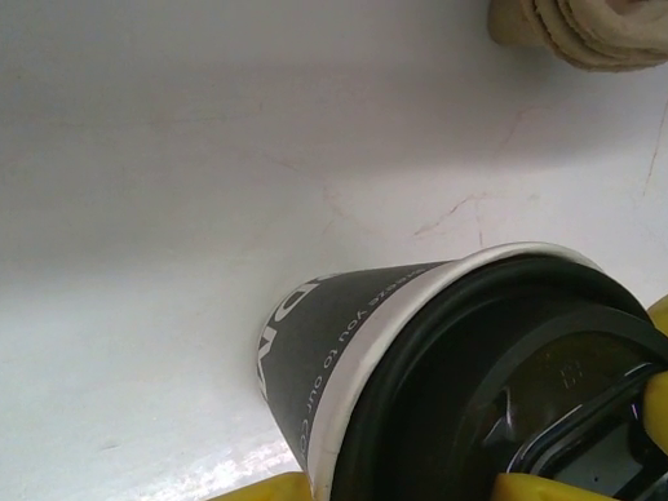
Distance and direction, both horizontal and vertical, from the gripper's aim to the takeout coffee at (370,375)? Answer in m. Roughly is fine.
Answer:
0.01 m left / 0.02 m up.
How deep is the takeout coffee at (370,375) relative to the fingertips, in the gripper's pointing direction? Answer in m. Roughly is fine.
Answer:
0.01 m.
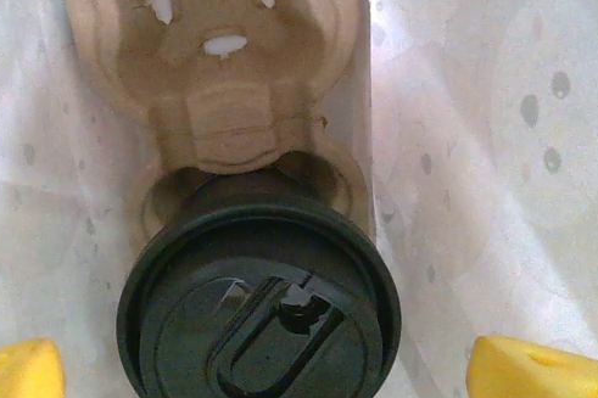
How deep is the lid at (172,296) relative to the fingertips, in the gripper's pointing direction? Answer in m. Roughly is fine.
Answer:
0.03 m.
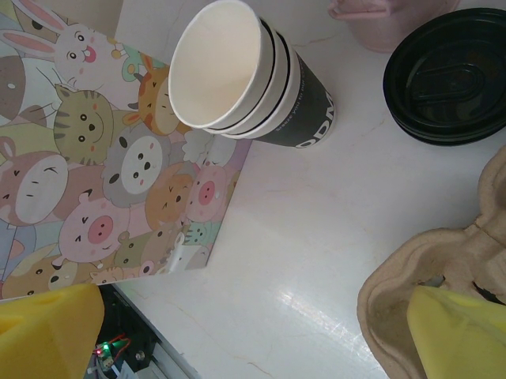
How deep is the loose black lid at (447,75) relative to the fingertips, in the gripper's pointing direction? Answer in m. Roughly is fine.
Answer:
0.17 m.
